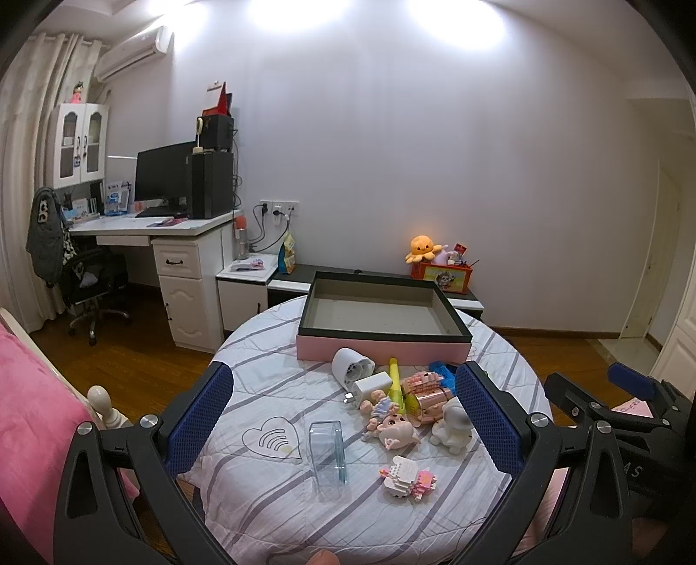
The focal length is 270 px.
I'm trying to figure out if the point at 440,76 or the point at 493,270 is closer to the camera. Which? point at 440,76
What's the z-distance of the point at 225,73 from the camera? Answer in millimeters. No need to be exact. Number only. 1197
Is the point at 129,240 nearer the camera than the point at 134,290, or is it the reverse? point at 129,240
